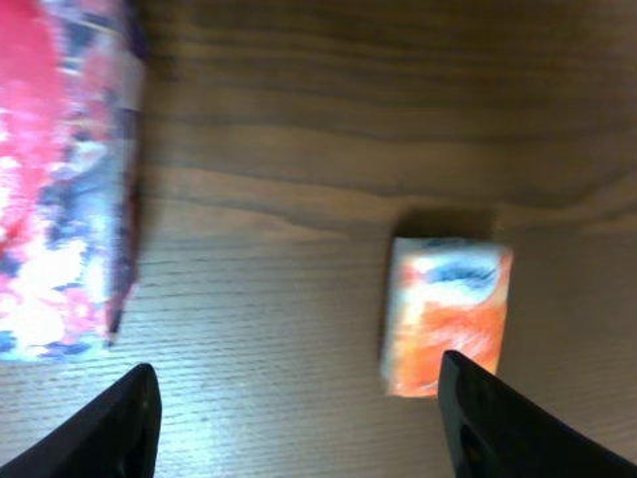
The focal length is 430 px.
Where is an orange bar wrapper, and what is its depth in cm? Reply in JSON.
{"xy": [449, 276], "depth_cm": 19.9}
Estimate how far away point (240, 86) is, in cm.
18.3
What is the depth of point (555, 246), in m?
0.239
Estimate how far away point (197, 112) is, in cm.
18.1
